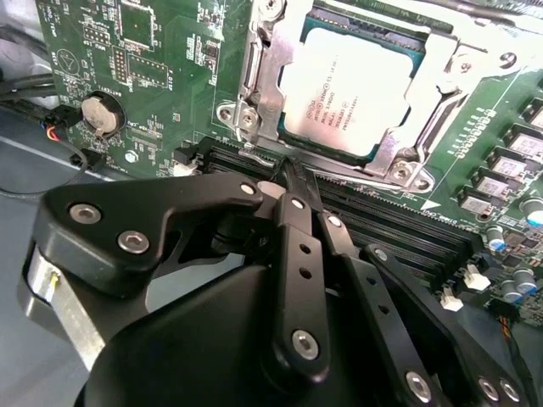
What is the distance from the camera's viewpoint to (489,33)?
108mm

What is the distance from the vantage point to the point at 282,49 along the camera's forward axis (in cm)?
12.5

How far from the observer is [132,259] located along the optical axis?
2.72 inches

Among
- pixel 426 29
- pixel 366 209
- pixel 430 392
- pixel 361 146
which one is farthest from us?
pixel 366 209

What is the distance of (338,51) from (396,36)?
0.020 m

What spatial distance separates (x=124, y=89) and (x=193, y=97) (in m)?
0.038

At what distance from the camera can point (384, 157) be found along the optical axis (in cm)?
14.1

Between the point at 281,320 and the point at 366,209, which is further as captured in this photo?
the point at 366,209

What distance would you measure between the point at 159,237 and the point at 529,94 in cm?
13.2

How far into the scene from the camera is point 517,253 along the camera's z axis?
0.521 ft

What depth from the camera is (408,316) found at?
104 millimetres

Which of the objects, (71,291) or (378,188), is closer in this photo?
(71,291)

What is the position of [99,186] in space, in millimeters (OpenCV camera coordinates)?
(-42, -3, 82)

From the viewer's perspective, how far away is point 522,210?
0.144m

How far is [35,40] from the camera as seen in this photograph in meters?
0.183

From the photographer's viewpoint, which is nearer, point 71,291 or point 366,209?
point 71,291

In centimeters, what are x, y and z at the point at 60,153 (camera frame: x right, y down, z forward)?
(-13.0, -2.9, 20.6)

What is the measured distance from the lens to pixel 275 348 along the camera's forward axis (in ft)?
0.203

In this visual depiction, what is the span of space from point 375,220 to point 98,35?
0.516ft

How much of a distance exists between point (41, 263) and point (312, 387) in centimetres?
6.2

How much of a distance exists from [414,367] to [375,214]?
102mm

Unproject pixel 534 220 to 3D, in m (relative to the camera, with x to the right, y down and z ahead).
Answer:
(0.108, 0.008, 0.136)

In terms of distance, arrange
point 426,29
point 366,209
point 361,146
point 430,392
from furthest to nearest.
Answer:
point 366,209, point 361,146, point 426,29, point 430,392
